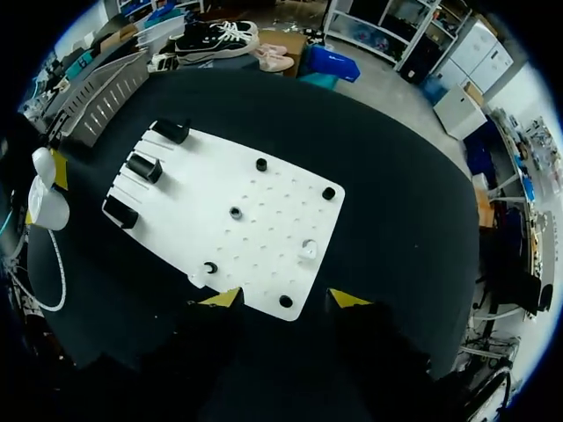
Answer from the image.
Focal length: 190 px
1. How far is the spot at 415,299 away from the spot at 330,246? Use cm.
Around 15.5 cm
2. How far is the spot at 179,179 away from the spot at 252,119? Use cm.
Around 12.9 cm
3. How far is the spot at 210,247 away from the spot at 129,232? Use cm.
Around 11.5 cm
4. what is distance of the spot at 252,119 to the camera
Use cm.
Around 22.8 cm
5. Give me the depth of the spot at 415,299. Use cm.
Around 19.5 cm
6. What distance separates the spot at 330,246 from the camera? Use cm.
Around 19.8 cm
